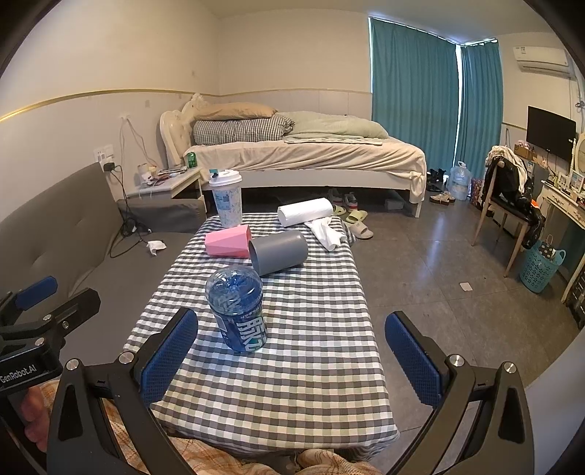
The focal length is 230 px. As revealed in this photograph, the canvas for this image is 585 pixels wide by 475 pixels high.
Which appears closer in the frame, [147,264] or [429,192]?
[147,264]

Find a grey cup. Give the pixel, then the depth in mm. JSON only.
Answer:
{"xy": [279, 251], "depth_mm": 408}

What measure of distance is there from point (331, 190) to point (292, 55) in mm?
2114

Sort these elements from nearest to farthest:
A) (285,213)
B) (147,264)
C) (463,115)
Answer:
(285,213) < (147,264) < (463,115)

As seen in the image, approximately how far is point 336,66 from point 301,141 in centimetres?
184.9

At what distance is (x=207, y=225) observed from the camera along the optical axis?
60.8 cm

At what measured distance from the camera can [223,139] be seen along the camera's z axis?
1.66m

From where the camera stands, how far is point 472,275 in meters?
1.09

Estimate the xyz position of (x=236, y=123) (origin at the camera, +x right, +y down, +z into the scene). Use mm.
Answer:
(-469, -1027, 1661)

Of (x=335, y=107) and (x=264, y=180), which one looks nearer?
(x=264, y=180)

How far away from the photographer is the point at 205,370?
0.26 m

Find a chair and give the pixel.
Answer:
(512,204)

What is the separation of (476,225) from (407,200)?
0.80m

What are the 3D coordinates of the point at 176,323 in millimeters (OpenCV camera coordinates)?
(-51, 34, 86)

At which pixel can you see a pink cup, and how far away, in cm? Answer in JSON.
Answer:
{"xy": [229, 246], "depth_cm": 45.7}

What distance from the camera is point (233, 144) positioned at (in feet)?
5.33

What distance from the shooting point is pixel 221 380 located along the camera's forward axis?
246 mm

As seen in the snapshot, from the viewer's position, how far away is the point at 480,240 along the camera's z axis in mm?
1436

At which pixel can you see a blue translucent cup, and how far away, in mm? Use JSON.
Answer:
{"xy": [240, 311], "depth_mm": 243}

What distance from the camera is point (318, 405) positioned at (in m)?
0.22

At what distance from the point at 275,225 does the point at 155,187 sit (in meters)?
1.02
